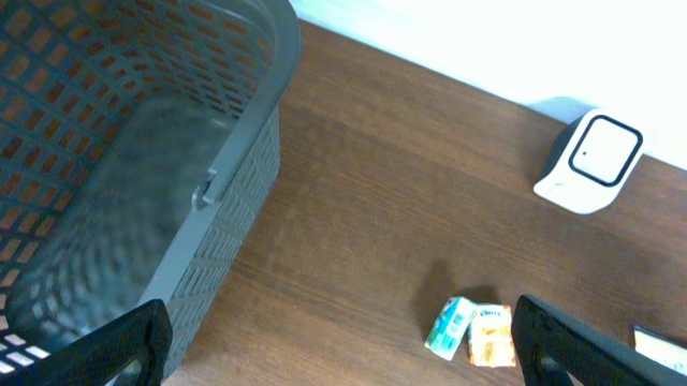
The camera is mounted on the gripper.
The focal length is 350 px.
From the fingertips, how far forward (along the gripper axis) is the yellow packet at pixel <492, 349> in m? 0.246 m.
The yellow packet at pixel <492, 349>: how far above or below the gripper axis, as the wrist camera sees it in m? 0.308 m down.
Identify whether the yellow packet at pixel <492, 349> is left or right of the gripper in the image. Right.
